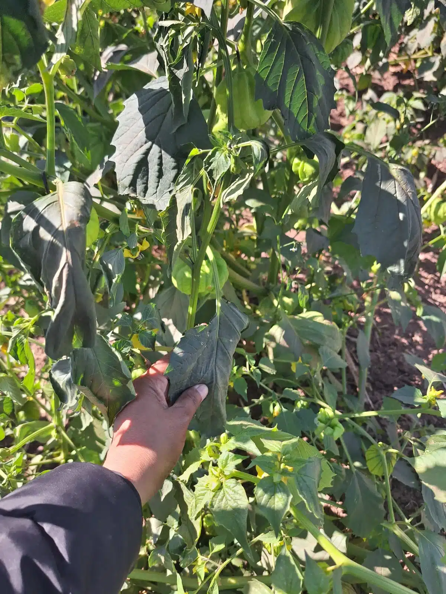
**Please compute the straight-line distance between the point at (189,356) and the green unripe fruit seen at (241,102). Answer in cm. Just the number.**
18.9

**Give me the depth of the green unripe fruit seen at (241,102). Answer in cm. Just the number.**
42.8

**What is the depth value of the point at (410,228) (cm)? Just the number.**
42.2

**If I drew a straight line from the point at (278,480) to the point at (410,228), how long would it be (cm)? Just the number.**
19.8

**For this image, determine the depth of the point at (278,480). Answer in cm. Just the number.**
37.5

